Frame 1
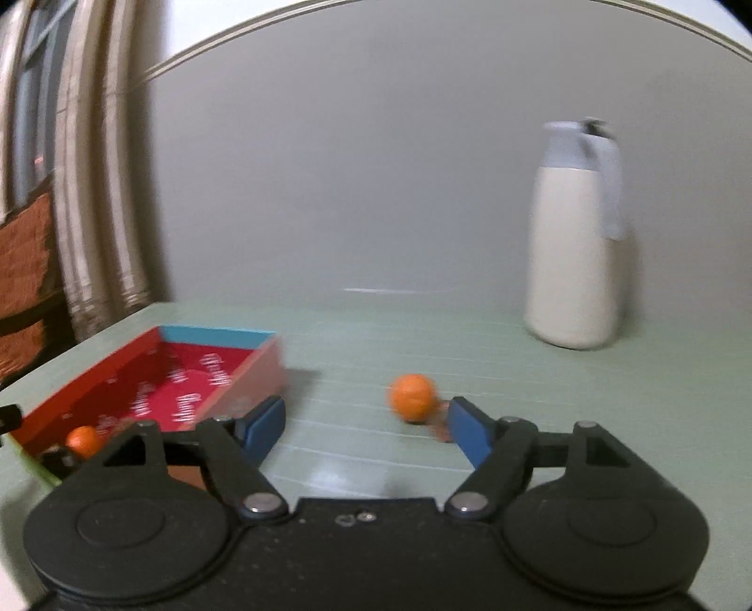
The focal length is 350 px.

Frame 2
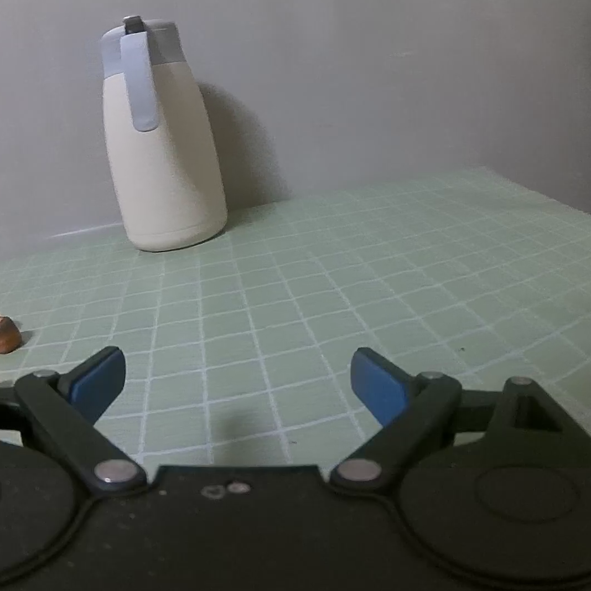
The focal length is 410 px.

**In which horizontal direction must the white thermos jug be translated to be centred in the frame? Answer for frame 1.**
Left.

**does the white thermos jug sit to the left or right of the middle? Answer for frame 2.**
Left.

